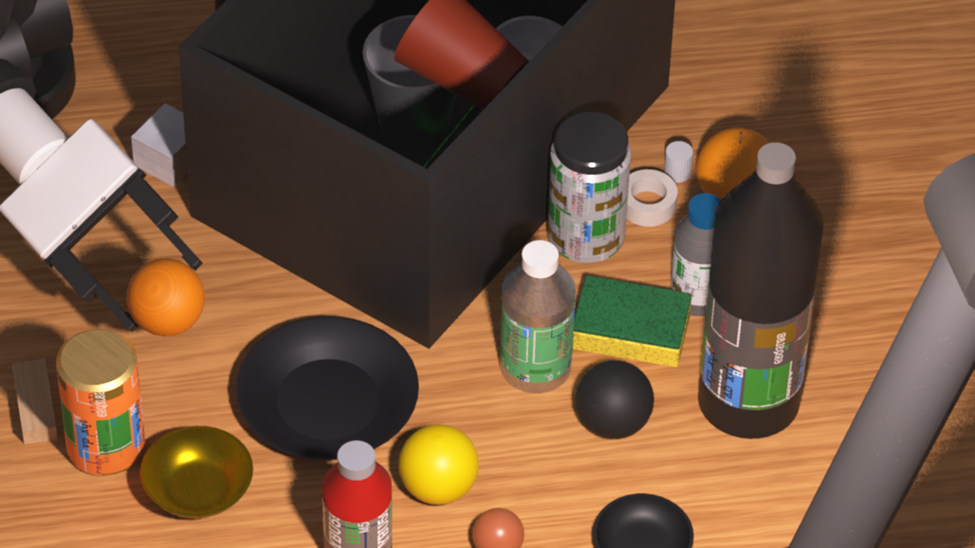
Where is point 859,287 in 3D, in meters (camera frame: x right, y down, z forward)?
(0.327, 0.012, 3.191)

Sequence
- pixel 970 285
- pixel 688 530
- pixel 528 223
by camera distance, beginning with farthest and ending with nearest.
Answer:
1. pixel 528 223
2. pixel 688 530
3. pixel 970 285

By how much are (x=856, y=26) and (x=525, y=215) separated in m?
0.42

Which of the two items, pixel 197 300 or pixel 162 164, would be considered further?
pixel 162 164

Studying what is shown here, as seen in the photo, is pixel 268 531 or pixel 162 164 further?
pixel 162 164

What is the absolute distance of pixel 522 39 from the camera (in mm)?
3320

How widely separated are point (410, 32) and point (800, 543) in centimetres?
68.6

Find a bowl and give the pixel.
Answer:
[196,471]

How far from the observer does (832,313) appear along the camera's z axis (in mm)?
3171

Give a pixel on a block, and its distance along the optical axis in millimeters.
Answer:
(34,401), 3074 millimeters

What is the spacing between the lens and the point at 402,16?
10.708ft

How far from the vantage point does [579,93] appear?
3161 mm

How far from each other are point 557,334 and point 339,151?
24.0 cm

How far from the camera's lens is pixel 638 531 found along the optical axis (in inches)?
118.64

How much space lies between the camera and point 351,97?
3322 mm

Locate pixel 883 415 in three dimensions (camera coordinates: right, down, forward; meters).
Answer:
(0.280, 0.100, 2.575)

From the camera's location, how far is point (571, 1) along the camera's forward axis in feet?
10.92

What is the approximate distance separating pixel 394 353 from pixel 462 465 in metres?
0.16

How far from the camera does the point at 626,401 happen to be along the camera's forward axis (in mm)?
3032
